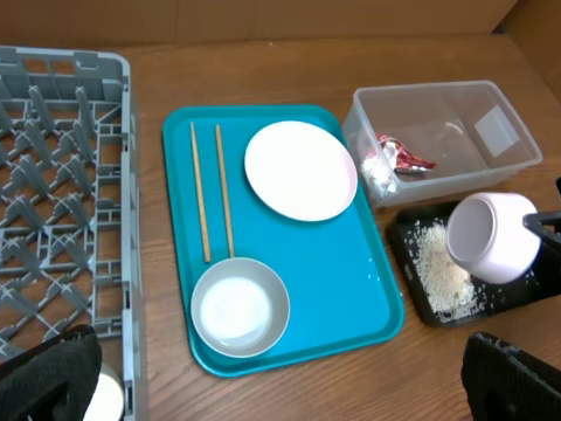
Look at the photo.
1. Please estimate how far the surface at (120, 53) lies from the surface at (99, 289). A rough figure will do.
Around 0.41 meters
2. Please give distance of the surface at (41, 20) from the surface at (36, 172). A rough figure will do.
Around 0.27 meters
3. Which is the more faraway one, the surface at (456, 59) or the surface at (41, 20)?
The surface at (456, 59)
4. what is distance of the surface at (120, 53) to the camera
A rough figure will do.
Around 0.65 meters
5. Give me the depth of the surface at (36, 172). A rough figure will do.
Around 0.46 meters
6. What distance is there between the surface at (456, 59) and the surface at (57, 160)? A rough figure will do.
Around 0.86 meters
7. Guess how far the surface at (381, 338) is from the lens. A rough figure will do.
Around 0.52 meters
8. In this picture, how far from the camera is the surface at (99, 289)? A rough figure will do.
Around 0.46 meters
